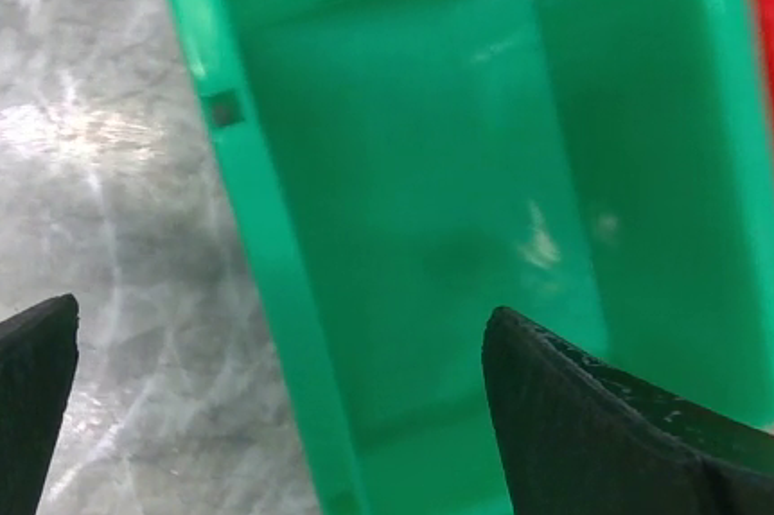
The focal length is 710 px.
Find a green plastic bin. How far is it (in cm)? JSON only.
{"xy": [474, 70], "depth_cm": 22.4}
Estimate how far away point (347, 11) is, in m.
0.215
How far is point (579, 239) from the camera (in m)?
0.236
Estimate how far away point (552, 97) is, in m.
0.228
